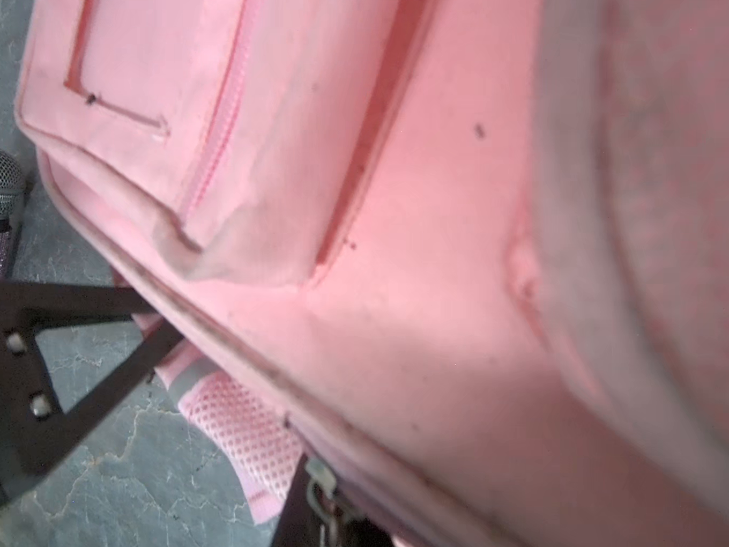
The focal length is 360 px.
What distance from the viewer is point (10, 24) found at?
336 millimetres

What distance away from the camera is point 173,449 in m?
0.206

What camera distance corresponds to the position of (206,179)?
0.085m

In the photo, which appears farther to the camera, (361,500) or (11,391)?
(11,391)

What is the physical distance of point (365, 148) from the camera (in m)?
0.062

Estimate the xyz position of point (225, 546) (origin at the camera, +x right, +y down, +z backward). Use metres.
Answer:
(-0.074, 0.135, -0.189)

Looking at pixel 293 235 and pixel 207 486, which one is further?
pixel 207 486

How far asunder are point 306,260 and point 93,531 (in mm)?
302

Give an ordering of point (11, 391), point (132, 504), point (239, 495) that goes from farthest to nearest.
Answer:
point (132, 504)
point (239, 495)
point (11, 391)

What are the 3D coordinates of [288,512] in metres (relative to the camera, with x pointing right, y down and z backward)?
(-0.016, 0.045, -0.073)

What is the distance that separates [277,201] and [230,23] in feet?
0.173

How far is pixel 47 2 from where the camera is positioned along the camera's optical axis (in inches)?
6.40

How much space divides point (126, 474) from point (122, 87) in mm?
221

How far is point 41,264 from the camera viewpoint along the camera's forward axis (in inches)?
10.77

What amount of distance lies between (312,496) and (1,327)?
11.2 cm

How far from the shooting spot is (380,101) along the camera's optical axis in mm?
60

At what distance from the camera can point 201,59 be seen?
91mm

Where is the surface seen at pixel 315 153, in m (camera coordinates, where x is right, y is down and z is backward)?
(-0.009, -0.019, -0.061)

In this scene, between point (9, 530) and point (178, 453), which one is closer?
point (178, 453)

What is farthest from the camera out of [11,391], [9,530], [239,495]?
[9,530]

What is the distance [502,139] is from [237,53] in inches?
2.56

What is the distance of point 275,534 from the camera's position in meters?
0.070
